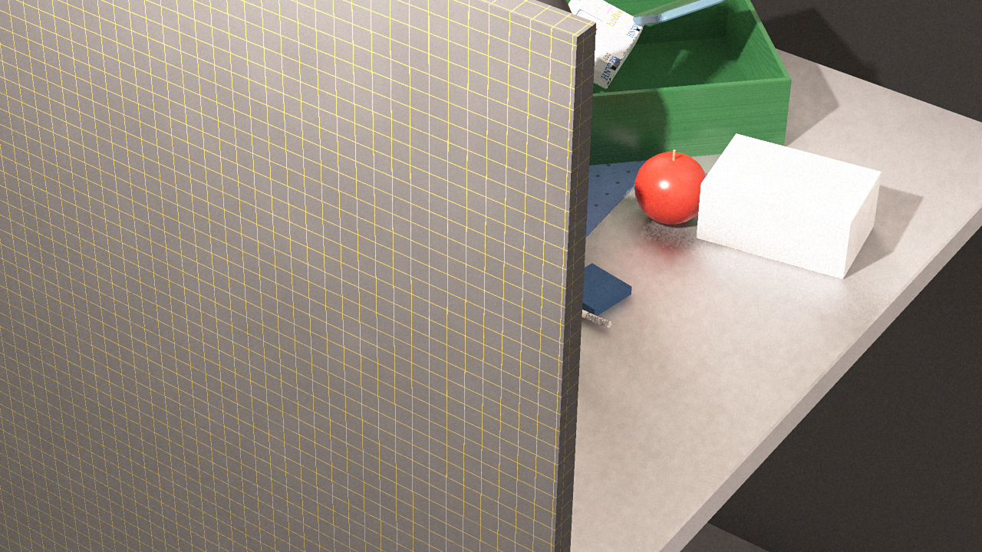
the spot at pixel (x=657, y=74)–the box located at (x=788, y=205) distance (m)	0.31
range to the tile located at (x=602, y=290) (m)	1.95
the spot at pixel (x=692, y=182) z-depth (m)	2.01
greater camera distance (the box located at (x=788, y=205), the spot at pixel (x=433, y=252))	box located at (x=788, y=205)
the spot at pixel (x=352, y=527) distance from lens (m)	1.65
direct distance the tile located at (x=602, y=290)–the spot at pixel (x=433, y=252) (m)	0.52
